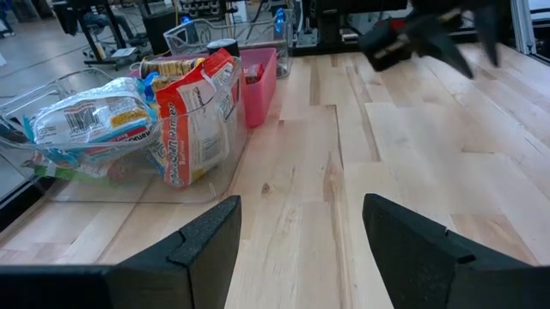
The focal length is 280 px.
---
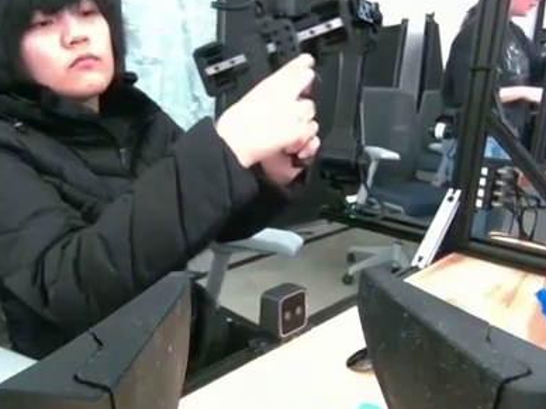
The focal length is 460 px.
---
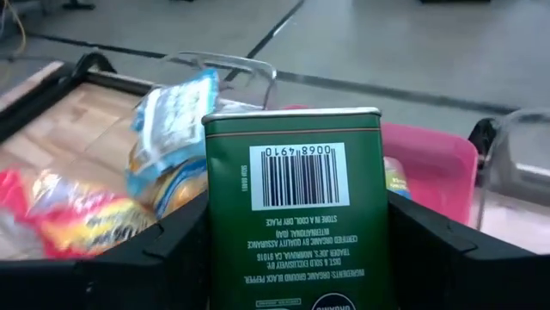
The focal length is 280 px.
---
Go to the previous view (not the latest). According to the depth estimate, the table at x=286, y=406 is 0.39 m from the camera.
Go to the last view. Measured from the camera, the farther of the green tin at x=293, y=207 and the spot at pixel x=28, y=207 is the spot at pixel x=28, y=207.
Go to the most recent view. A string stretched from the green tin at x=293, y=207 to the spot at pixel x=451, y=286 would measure 0.04 m.
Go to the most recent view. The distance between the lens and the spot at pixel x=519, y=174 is 0.26 m.
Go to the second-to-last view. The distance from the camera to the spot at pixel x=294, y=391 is 0.41 m.
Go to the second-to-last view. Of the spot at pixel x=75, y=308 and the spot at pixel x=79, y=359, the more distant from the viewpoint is the spot at pixel x=75, y=308.
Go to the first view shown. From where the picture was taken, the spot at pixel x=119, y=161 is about 0.30 m away.
